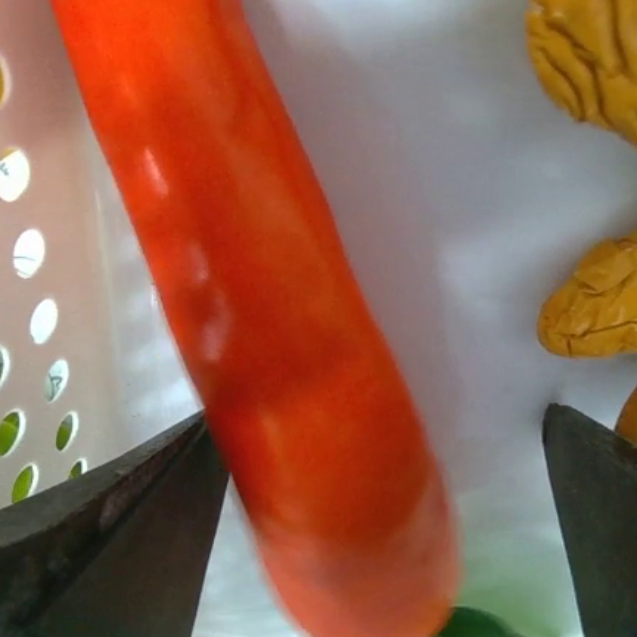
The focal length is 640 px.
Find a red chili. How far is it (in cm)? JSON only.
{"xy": [267, 331], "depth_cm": 10.7}
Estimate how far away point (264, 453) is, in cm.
11.4
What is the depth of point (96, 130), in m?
0.101
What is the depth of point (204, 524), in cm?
12.6
